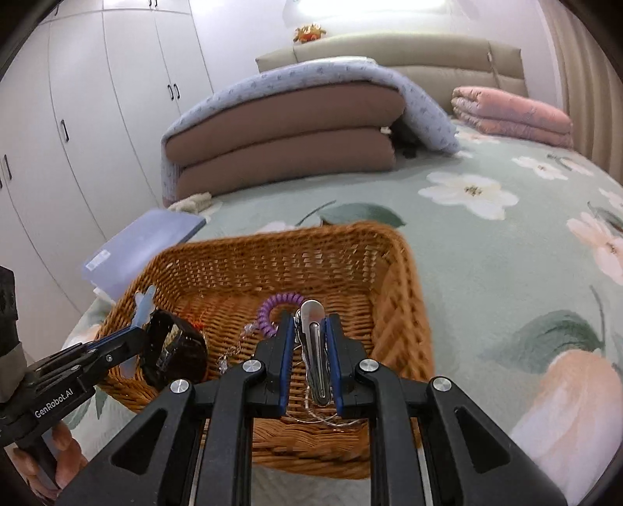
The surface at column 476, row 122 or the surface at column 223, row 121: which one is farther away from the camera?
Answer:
the surface at column 476, row 122
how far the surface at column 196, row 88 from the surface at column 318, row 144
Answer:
1.638 m
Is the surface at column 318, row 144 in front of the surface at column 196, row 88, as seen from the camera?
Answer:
yes
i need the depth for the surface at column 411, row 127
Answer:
0.476 m
